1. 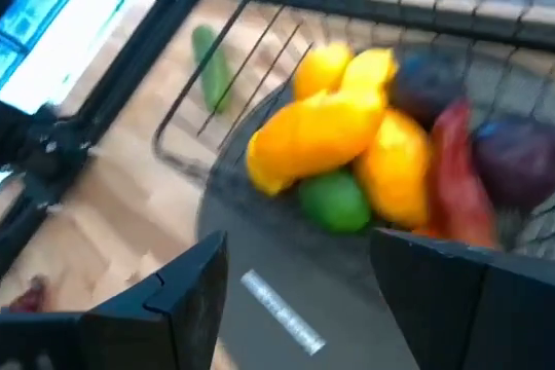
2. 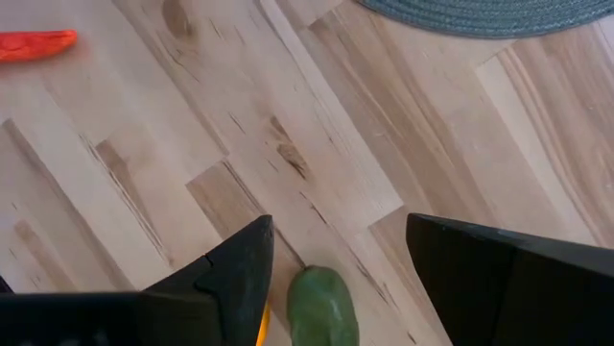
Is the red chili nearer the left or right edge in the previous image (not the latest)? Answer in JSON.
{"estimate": "right"}
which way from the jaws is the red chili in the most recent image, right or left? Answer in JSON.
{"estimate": "left"}
